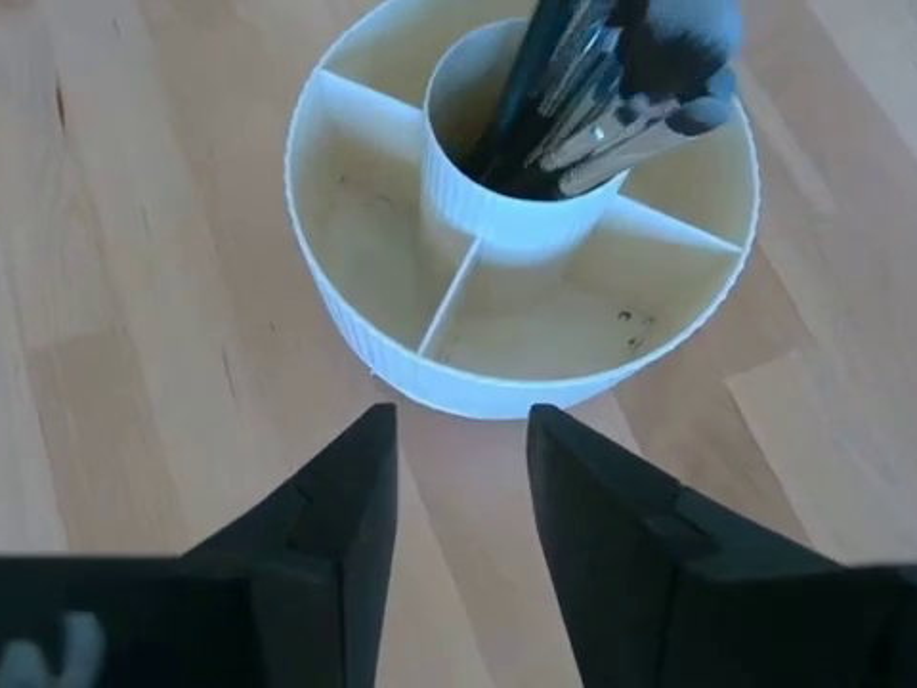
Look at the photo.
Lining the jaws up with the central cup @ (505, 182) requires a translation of 2 centimetres right and 3 centimetres up.
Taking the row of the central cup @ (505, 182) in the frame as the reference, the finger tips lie below it.
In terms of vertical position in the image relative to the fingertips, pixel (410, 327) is further up.
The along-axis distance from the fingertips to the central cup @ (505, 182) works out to 11 centimetres.
